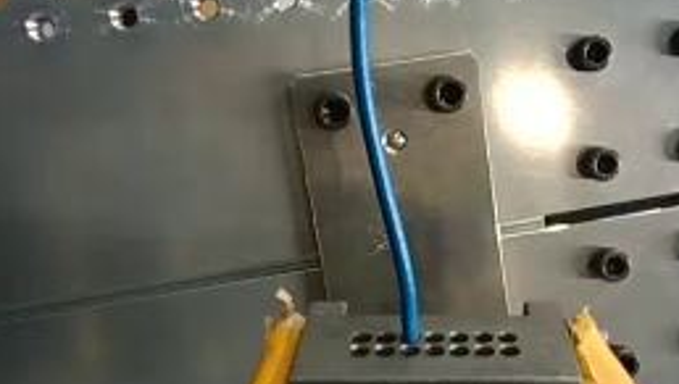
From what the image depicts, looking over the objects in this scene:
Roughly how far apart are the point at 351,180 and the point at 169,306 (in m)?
0.06

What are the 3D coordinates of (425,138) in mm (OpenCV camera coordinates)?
(23, -15, 212)

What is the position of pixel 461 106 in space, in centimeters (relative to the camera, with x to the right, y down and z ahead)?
(3.3, -2.3, 21.1)

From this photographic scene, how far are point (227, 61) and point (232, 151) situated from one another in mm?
23

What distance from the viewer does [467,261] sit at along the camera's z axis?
0.713ft

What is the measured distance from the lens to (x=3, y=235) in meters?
0.21

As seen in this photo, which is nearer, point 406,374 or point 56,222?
point 406,374

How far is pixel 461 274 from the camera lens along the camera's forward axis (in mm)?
217

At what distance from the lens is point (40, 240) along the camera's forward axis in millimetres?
213

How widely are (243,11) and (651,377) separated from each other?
0.16 meters

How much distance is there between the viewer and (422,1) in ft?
0.69

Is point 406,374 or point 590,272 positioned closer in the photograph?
point 406,374

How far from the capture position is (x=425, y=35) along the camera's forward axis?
21.3cm

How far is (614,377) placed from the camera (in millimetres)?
113

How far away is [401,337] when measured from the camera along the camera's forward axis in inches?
4.66

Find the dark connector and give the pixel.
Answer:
(435, 366)

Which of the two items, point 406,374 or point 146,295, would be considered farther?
point 146,295

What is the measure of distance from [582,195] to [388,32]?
0.235ft
